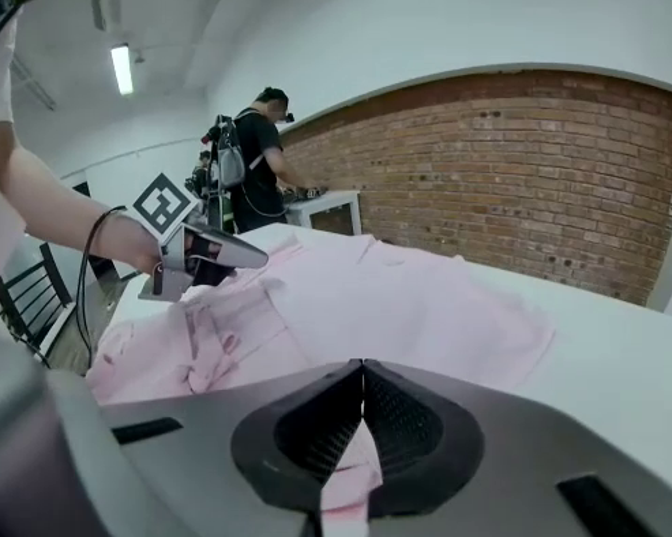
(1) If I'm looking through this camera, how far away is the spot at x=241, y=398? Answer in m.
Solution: 0.067 m
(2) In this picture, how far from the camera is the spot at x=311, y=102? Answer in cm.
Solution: 140.5 cm
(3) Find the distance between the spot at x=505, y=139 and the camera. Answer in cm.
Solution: 73.8 cm
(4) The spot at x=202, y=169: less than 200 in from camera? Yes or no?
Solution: yes
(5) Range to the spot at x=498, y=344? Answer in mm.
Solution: 154 mm
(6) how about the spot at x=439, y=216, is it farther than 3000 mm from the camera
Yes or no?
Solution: no
